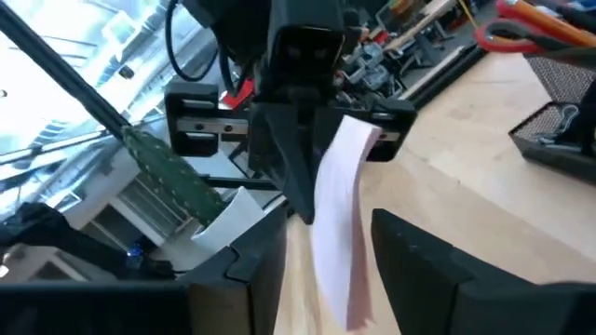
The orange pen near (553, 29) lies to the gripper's right.
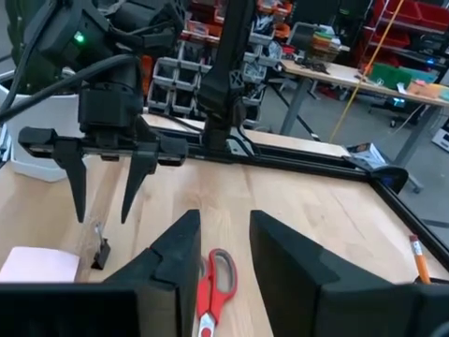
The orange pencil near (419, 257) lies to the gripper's right.
